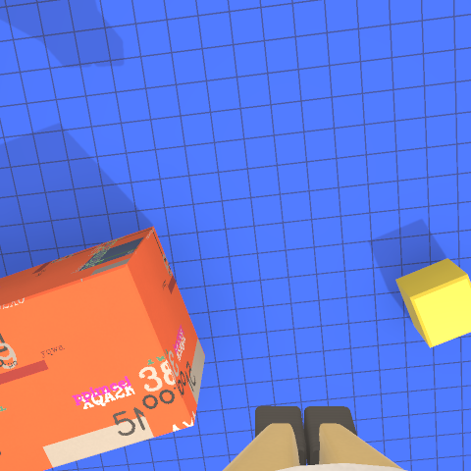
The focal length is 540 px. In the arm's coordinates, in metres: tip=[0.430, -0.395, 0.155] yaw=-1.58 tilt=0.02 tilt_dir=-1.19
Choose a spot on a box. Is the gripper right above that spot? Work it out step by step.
Box: pixel (33, 365)
Where the gripper would land: (277, 273)
Gap right in the image ≈ -0.085 m
Gap up in the image ≈ -0.015 m
Image right, in the arm's axes = (cos(yaw), sin(yaw)) = (cos(-1.58), sin(-1.58)) = (-0.009, -1.000)
Image up, in the arm's axes = (-sin(yaw), cos(yaw)) = (1.000, -0.009)
Move = gap right * image right + gap up * image up = -0.085 * (-0.009, -1.000) + (-0.015) * (1.000, -0.009) = (-0.014, 0.085) m
Target = tip + move = (0.430, -0.395) + (-0.014, 0.085) = (0.416, -0.310) m
Distance to move = sqrt((-0.014)^2 + 0.085^2) = 0.086 m
Lined up (within 0.02 m)? 0.086 >= 0.02, so no
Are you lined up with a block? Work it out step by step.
Block: pixel (441, 302)
Where the gripper would land: (277, 273)
Gap right in the image ≈ 0.061 m
Gap up in the image ≈ -0.004 m
Image right, in the arm's axes = (cos(yaw), sin(yaw)) = (cos(-1.58), sin(-1.58)) = (-0.009, -1.000)
Image up, in the arm's axes = (-sin(yaw), cos(yaw)) = (1.000, -0.009)
Move = gap right * image right + gap up * image up = 0.061 * (-0.009, -1.000) + (-0.004) * (1.000, -0.009) = (-0.005, -0.061) m
Target = tip + move = (0.430, -0.395) + (-0.005, -0.061) = (0.425, -0.456) m
Distance to move = sqrt((-0.005)^2 + (-0.061)^2) = 0.061 m
Lined up (within 0.02 m)? 0.061 >= 0.02, so no
